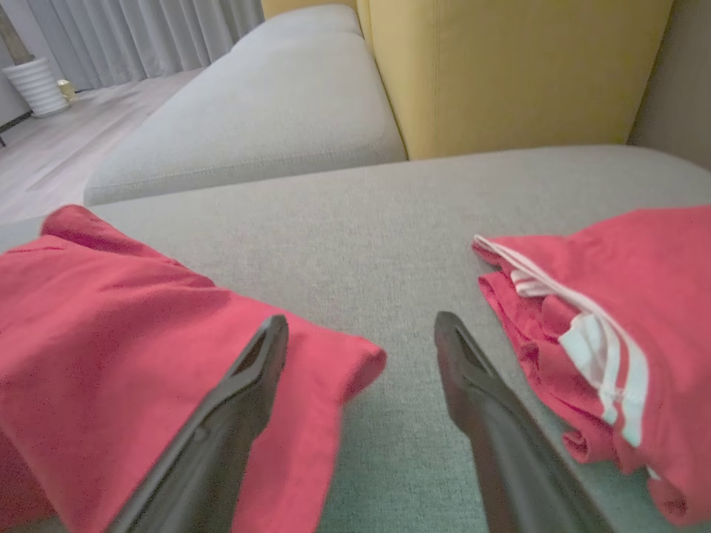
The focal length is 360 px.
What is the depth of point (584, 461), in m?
0.153
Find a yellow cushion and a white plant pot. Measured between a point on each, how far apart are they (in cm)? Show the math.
Yellow cushion: at (515, 72), depth ≈ 44.3 cm
White plant pot: at (31, 75), depth ≈ 259.3 cm
Difference in the image plane ≈ 296.6 cm
Depth difference = 259.3 - 44.3 = 215.0 cm
Total distance = sqrt(difference in the image plane^2 + depth difference^2) = sqrt(296.6^2 + 215.0^2) = 366.3 cm
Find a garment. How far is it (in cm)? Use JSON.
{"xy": [663, 308], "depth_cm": 17.7}
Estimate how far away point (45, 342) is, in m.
0.148
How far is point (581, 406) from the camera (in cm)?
16.0
